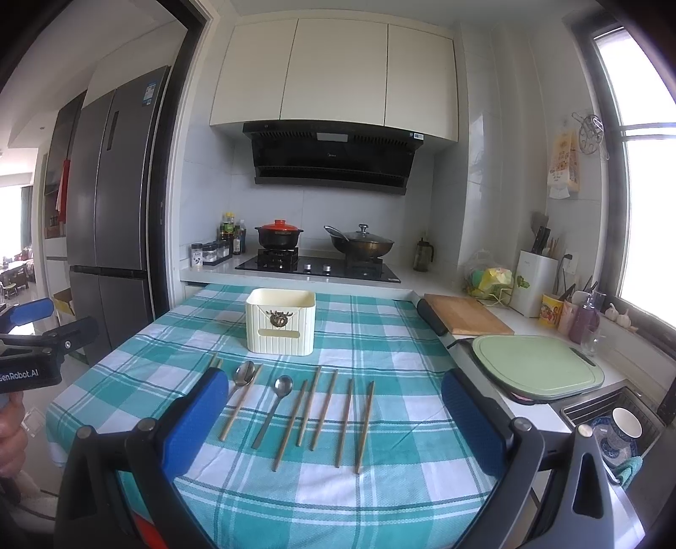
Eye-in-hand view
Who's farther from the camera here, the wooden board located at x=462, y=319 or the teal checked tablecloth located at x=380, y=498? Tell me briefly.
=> The wooden board.
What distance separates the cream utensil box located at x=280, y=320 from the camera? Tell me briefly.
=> Roughly 57.7 centimetres from the viewpoint.
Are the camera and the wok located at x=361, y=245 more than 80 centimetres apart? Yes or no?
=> Yes.
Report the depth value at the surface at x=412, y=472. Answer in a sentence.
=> The camera is 30.1 centimetres from the surface at x=412, y=472.
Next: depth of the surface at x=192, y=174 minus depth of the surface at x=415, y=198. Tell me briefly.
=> -47.9 centimetres, approximately.
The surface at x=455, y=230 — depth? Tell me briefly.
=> About 113.9 centimetres.
